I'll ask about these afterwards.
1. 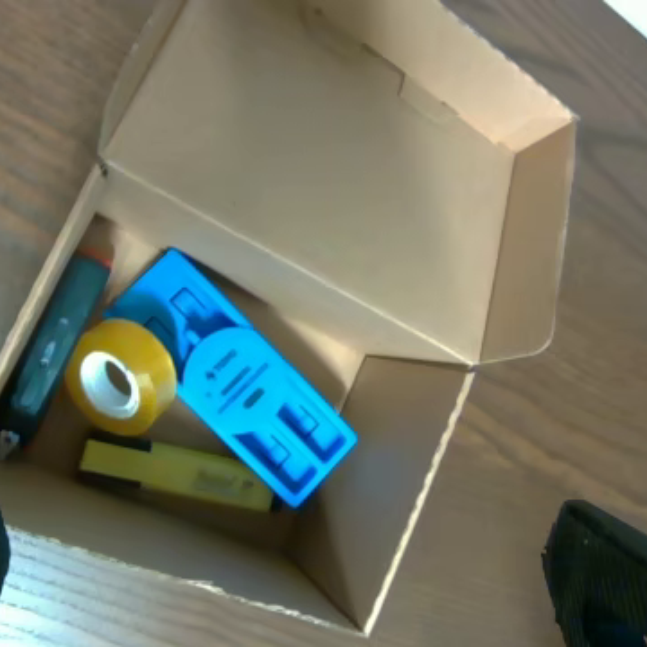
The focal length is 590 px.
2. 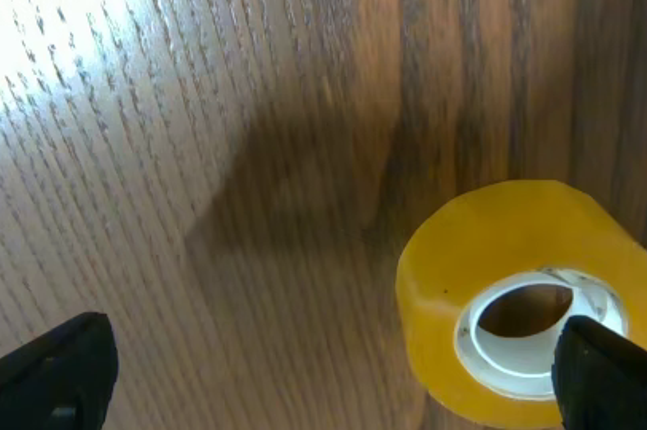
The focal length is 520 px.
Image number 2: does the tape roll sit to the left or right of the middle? Right.
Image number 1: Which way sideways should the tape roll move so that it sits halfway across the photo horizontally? Right.
